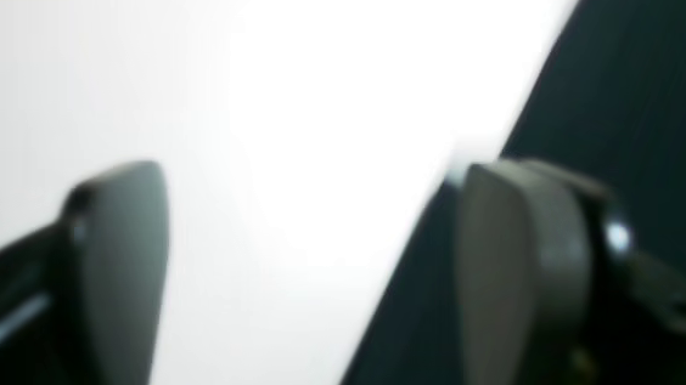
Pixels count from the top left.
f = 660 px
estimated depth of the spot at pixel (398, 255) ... 22.2 cm
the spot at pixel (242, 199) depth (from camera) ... 22.3 cm
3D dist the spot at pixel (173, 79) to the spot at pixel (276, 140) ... 4.3 cm
